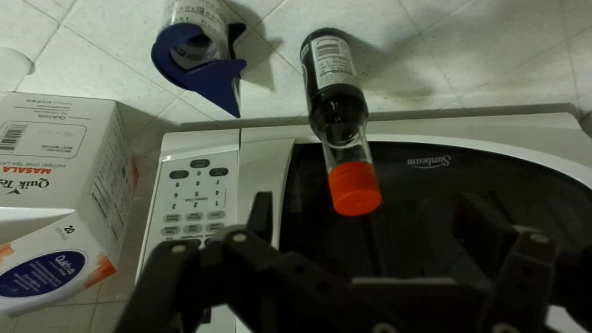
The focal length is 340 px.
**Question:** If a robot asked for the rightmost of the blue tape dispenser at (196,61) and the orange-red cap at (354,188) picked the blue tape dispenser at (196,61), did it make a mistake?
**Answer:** yes

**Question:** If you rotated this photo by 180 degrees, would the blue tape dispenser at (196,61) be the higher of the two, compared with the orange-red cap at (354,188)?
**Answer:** no

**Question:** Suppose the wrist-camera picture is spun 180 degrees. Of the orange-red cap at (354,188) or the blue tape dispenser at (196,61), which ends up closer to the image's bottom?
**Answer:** the blue tape dispenser

